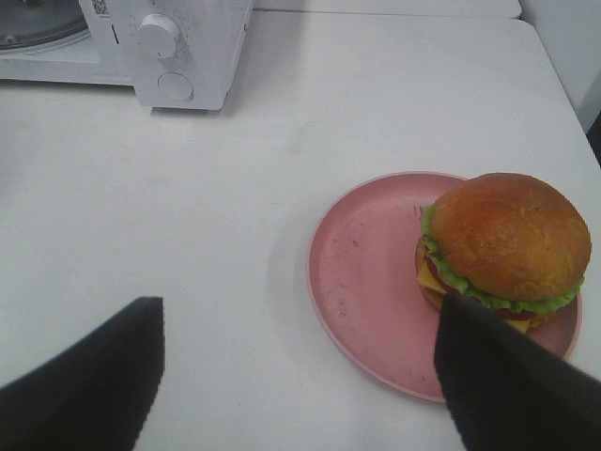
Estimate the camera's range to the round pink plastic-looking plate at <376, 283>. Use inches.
15.4
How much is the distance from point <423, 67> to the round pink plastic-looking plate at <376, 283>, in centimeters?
32.8
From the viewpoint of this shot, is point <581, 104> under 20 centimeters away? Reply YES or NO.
NO
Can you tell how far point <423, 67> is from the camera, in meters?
0.594
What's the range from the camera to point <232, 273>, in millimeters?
404
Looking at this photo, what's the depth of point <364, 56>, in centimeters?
60.9
